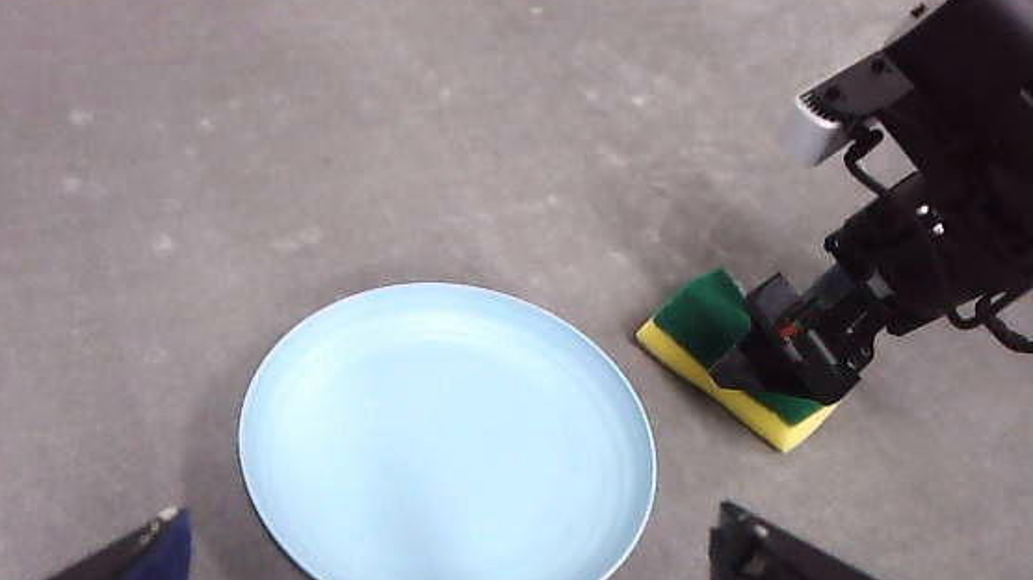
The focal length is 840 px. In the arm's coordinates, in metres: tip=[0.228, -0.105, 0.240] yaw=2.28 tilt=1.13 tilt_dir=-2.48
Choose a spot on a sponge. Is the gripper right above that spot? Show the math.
Sponge: at (701, 324)
Going straight down, the gripper lands: below the picture
Gap right in the picture ≈ 0.157 m
Gap up in the picture ≈ 0.262 m
Picture right, in the arm's axes = (cos(yaw), sin(yaw)) = (cos(2.28), sin(2.28)) = (-0.651, 0.759)
Picture up, in the arm's axes = (-sin(yaw), cos(yaw)) = (-0.759, -0.651)
Move = gap right · picture right + gap up · picture up = 0.157 · (-0.651, 0.759) + 0.262 · (-0.759, -0.651) = (-0.301, -0.051) m
New position = tip + move = (0.228, -0.105) + (-0.301, -0.051) = (-0.073, -0.156) m
Length of the move = √((-0.301)² + (-0.051)²) = 0.305 m
Lined up (within 0.02 m)? 0.305 ≥ 0.02, so no
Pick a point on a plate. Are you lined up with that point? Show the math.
Plate: at (448, 460)
Going straight down, the gripper lands: below the picture
Gap right in the picture ≈ 0.022 m
Gap up in the picture ≈ 0.187 m
Picture right, in the arm's axes = (cos(yaw), sin(yaw)) = (cos(2.28), sin(2.28)) = (-0.651, 0.759)
Picture up, in the arm's axes = (-sin(yaw), cos(yaw)) = (-0.759, -0.651)
Move = gap right · picture right + gap up · picture up = 0.022 · (-0.651, 0.759) + 0.187 · (-0.759, -0.651) = (-0.156, -0.105) m
New position = tip + move = (0.228, -0.105) + (-0.156, -0.105) = (0.072, -0.210) m
Length of the move = √((-0.156)² + (-0.105)²) = 0.188 m
Lined up (within 0.02 m)? 0.188 ≥ 0.02, so no
